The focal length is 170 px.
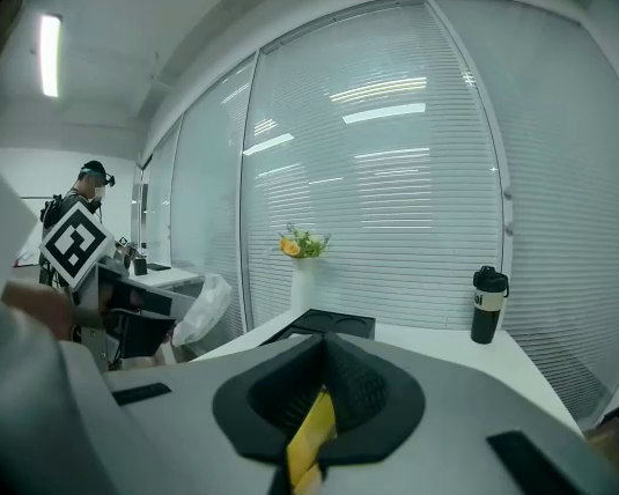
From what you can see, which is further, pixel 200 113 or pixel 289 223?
pixel 200 113

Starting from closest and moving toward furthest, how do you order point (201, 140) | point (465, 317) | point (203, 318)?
1. point (203, 318)
2. point (465, 317)
3. point (201, 140)

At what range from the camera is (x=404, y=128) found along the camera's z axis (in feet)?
1.58

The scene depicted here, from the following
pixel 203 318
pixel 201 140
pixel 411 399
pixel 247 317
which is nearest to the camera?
pixel 411 399

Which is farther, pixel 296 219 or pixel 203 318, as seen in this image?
pixel 296 219

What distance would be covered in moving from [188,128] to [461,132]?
200.2cm

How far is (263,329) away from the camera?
552 mm

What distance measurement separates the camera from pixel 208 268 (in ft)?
3.57

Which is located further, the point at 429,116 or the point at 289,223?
the point at 289,223

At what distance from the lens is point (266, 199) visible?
2.615 feet

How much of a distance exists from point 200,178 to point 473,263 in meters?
1.55

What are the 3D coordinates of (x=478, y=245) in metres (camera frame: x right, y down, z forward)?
(0.511, -0.005, 0.392)

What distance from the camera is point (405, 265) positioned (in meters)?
0.51

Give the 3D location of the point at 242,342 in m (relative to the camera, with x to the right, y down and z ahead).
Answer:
(-0.200, 0.277, 0.465)

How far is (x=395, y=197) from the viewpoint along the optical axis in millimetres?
520

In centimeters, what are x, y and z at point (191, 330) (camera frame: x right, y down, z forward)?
(-12.3, 8.4, 15.6)

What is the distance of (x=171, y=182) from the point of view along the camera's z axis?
142.5 centimetres

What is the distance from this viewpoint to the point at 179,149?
1356mm

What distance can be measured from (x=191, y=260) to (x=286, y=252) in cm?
109.0

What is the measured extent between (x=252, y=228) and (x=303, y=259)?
419mm

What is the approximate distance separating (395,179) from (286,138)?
0.53 metres

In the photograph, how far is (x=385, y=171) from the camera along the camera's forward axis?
1.735 ft

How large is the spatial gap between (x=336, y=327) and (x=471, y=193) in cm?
56.4
